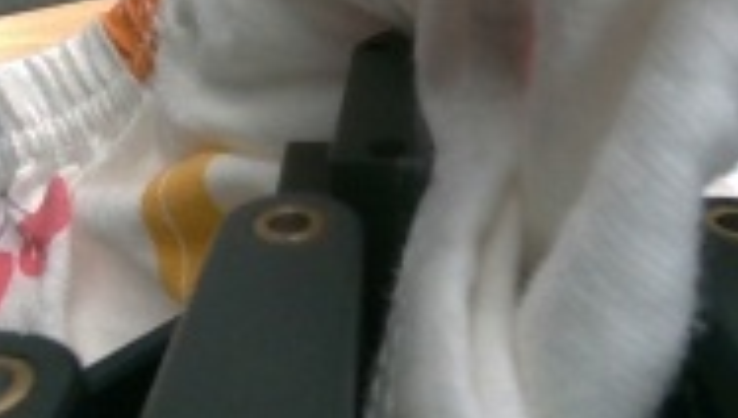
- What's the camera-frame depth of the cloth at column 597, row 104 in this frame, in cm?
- 7.1 centimeters
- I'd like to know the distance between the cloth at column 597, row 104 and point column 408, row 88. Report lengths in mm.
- 33 millimeters
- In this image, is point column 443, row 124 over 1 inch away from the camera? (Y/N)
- Y
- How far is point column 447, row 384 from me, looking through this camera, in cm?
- 6.6 centimeters
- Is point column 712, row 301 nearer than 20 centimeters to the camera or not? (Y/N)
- Y
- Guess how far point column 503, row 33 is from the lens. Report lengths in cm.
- 8.6 centimeters
